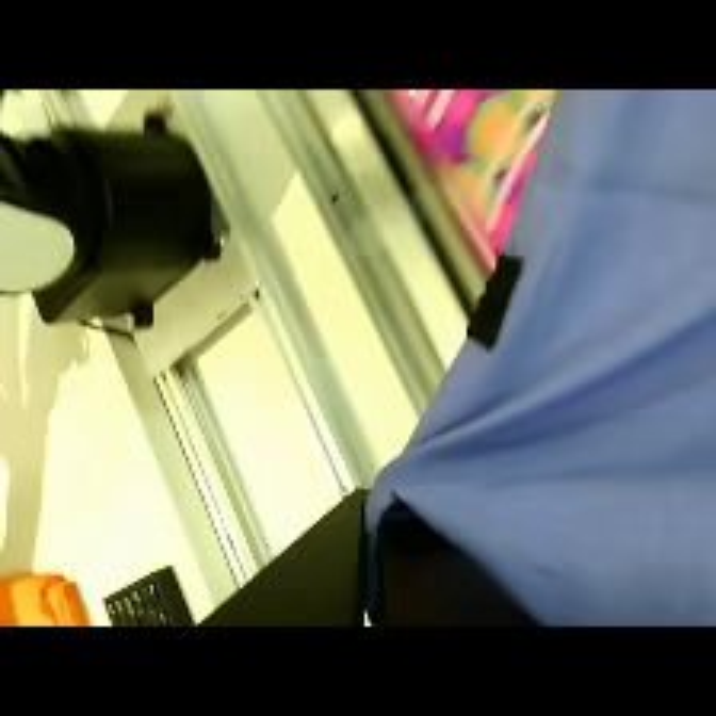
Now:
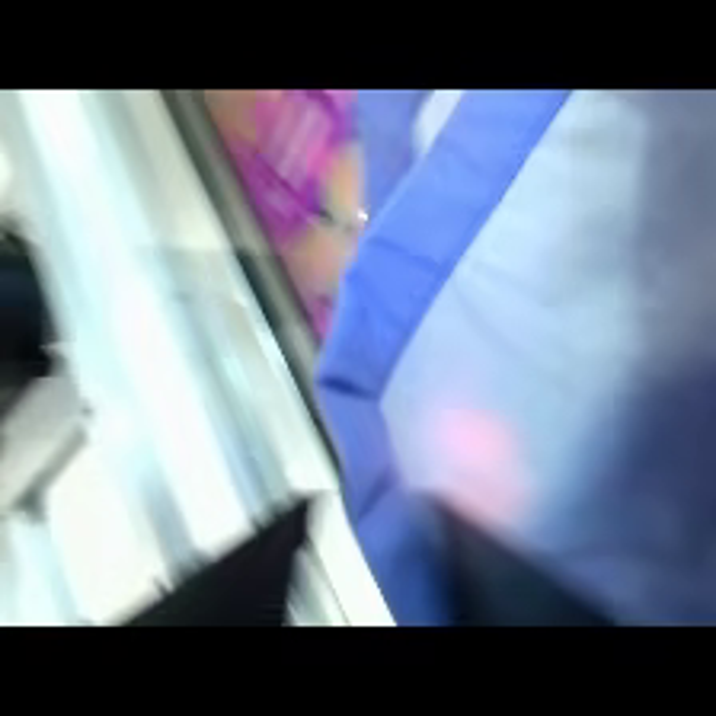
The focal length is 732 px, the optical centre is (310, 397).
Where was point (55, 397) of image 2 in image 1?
[211, 268]
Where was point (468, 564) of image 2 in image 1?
on the gripper
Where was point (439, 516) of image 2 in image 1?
on the gripper
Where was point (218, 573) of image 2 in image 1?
on the gripper
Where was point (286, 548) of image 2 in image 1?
on the gripper
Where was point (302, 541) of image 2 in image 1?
on the gripper
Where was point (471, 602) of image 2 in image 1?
on the gripper
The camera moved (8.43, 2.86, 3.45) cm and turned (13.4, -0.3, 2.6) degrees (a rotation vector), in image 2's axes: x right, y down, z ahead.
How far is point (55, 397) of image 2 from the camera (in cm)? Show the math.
Same point in image 1: (211, 268)
Lens distortion: small
With the camera's turn undone = (211, 268) rotated by (-13.4, 0.3, -2.6) degrees = (214, 445)
Disparity in x = 214 - 55 = 159 px
Pixels from centre = 214 - 310 = -96 px
Depth = (focal length * move right - pixels from centre * move ahead) / disparity = (732 * 8.43 - (-96) * 3.45) / 159 = (6170.76 - (-331.2)) / 159 = 6501.96 / 159 = 40.9 cm
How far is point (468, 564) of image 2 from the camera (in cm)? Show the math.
Same point in image 1: it moves with the camera, so can't triangulate
Depth by eye ~ 12.4 cm
